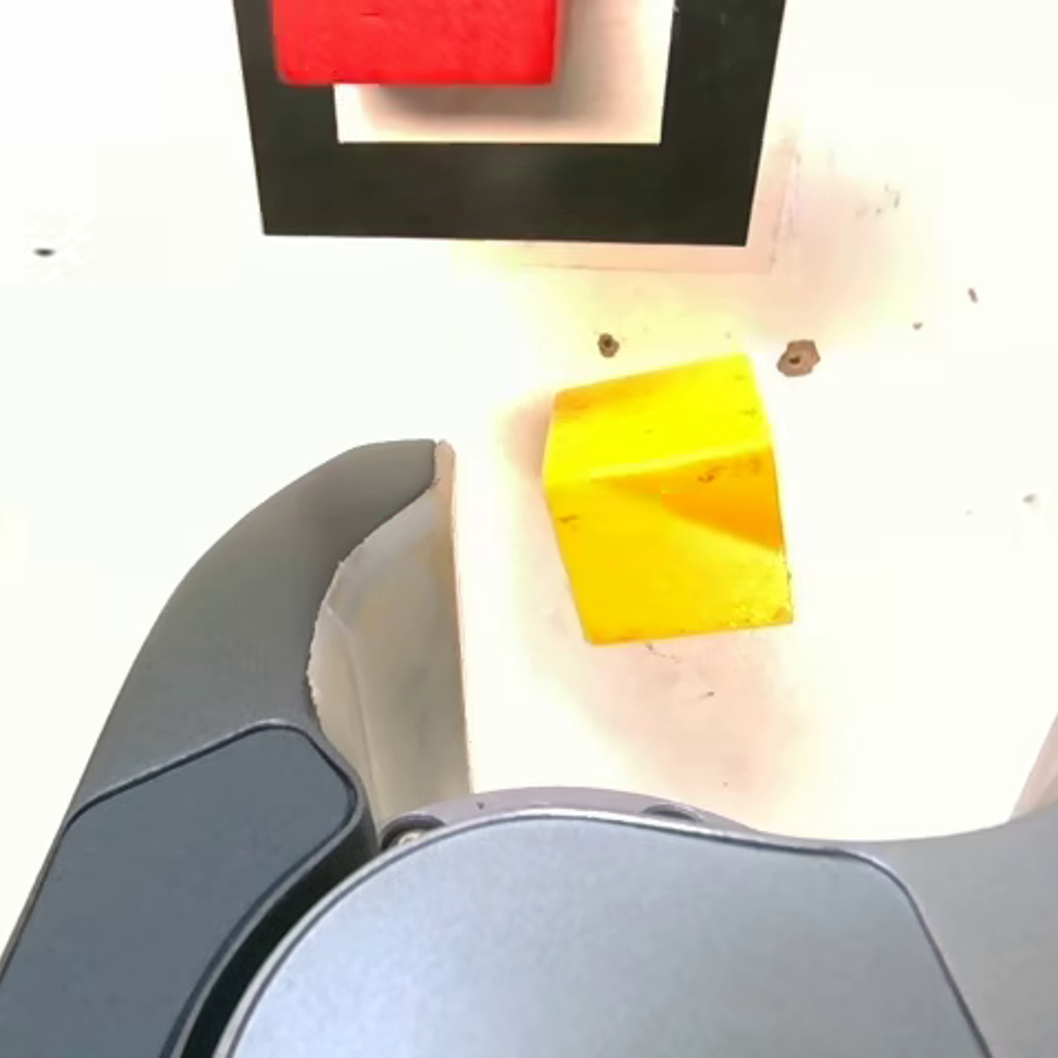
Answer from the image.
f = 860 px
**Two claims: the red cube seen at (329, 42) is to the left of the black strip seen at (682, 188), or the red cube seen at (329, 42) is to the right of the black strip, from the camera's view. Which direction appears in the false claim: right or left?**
right

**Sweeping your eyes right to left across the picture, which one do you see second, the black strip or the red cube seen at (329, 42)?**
the red cube

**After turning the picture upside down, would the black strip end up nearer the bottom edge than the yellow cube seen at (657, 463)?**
yes

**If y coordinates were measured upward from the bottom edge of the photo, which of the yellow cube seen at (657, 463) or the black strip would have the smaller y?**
the yellow cube

